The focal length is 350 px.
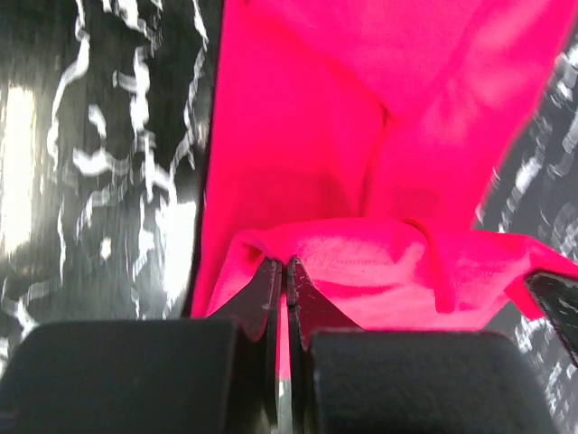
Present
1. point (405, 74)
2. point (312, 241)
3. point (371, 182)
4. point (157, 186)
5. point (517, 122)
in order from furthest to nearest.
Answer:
point (517, 122) → point (371, 182) → point (405, 74) → point (157, 186) → point (312, 241)

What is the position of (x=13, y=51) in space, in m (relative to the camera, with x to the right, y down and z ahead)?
(-0.117, -0.071, 0.147)

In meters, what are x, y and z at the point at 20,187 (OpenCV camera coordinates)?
(-0.129, -0.016, 0.166)

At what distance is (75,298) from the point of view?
0.195 meters

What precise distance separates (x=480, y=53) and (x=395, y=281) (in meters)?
0.160

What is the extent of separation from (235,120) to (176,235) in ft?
0.240

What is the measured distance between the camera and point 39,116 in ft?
0.520

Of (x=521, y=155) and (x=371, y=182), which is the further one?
(x=521, y=155)

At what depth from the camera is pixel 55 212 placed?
0.175 metres

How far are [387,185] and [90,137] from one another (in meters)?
0.179

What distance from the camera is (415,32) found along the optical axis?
0.665ft

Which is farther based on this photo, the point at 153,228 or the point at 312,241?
the point at 153,228

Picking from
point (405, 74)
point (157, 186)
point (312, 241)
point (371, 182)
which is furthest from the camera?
point (371, 182)

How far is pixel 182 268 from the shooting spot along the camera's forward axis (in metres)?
0.212

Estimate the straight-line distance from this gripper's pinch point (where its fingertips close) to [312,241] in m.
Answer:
0.022

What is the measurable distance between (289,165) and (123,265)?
4.38 inches

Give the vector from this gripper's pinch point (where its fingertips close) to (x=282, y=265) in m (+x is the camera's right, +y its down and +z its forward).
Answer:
(-0.001, -0.001, -0.006)

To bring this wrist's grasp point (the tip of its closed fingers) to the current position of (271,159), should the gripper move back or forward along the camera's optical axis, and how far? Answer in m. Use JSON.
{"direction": "forward", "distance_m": 0.056}

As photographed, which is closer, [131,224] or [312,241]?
[312,241]

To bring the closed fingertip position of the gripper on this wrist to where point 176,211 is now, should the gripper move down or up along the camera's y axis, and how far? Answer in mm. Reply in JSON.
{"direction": "up", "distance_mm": 24}

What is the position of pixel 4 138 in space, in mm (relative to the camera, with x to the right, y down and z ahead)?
(-129, -37, 157)

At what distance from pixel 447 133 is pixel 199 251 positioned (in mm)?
184

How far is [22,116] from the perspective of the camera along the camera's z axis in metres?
0.156

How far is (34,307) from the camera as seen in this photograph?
0.189 metres

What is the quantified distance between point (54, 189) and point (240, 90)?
0.105m

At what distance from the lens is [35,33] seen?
148 mm

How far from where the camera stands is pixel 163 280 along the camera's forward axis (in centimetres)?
21.0
